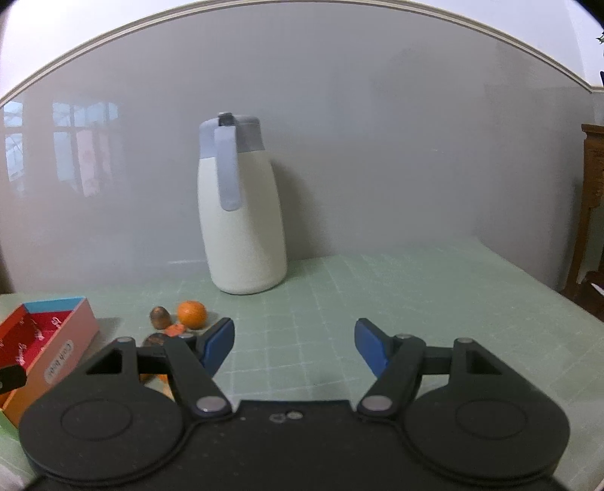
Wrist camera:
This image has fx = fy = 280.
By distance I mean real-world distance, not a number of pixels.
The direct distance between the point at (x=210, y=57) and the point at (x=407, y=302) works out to five hundred forty-two millimetres.
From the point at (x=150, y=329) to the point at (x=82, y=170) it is three hundred ninety-seven millimetres.
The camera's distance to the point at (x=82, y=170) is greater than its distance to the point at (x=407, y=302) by eighty-eight millimetres.
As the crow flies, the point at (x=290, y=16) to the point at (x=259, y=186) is three hundred sixty-five millimetres.
